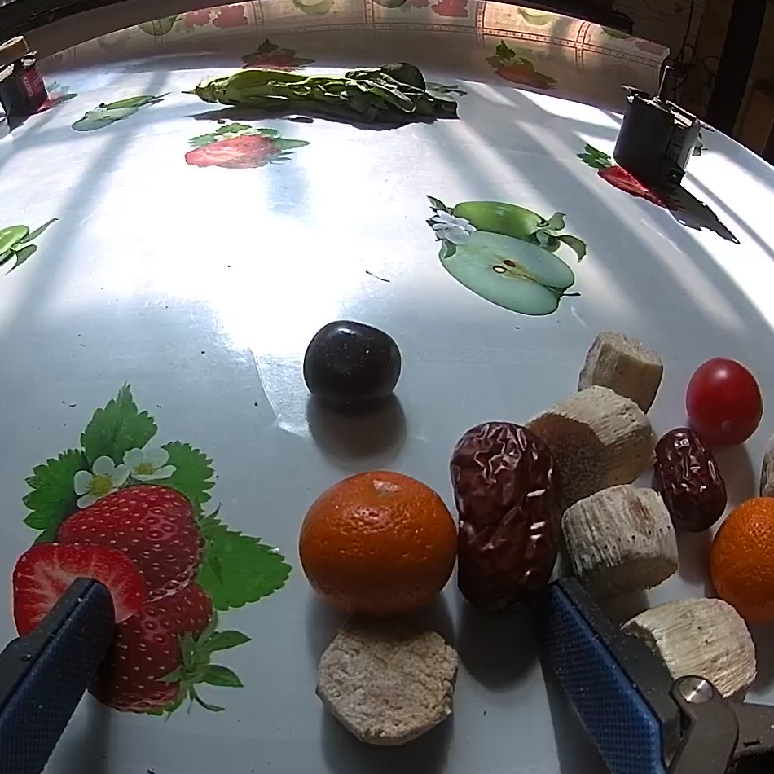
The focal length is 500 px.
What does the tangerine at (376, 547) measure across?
about 3 cm

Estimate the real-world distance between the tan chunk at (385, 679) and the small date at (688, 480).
about 10 cm

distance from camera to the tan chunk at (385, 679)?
about 9 cm

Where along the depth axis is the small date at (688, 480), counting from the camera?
about 11 cm

